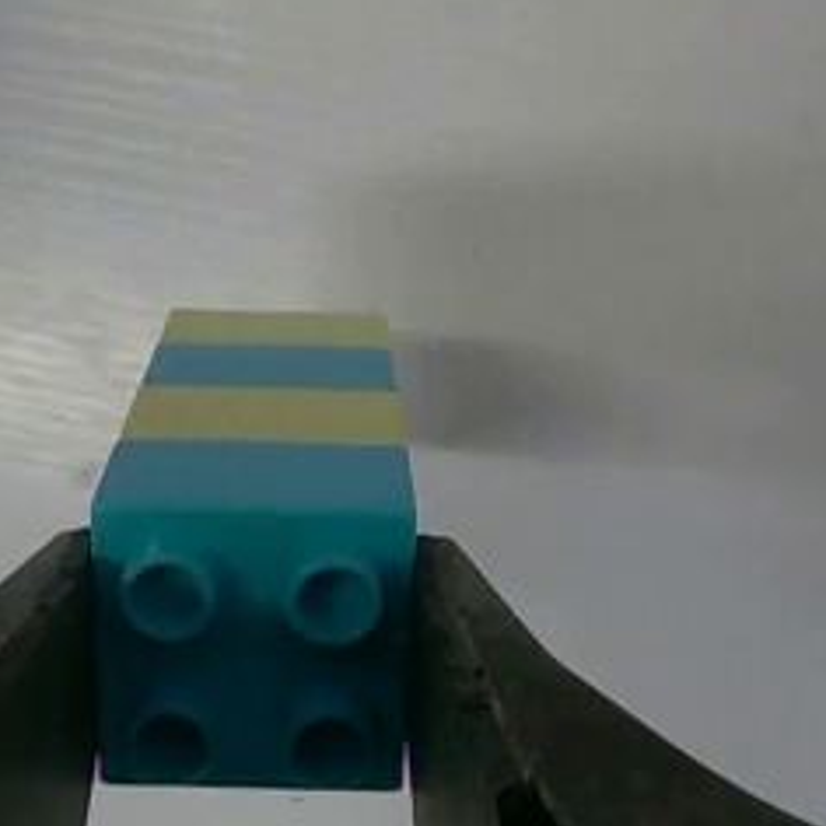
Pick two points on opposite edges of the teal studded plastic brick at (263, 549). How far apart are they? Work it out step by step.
Actual size ≈ 3.1 cm
Opposite edges: (91, 545), (410, 554)
Size in pixels = √((410 - 91)² + (554 - 545)²) = 319 px
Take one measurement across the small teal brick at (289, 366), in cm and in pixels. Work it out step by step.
Actual size ≈ 3.2 cm
Opposite edges: (152, 364), (394, 369)
Size in pixels = √((394 - 152)² + (369 - 364)²) = 242 px
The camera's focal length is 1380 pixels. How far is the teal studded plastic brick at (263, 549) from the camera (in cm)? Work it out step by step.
Distance from the camera = focal length · actual size / size in pixels = 1380 · 3.1 / 319 = 13.4 cm
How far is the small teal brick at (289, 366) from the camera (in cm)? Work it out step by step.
Distance from the camera = focal length · actual size / size in pixels = 1380 · 3.2 / 242 = 18.2 cm
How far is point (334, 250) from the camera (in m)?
0.26
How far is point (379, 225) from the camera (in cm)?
26.2
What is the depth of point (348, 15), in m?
0.26
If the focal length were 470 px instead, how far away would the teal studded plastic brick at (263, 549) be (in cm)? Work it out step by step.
Distance from the camera = focal length · actual size / size in pixels = 470 · 3.1 / 319 = 4.6 cm
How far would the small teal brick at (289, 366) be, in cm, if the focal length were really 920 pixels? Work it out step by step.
Distance from the camera = focal length · actual size / size in pixels = 920 · 3.2 / 242 = 12.2 cm
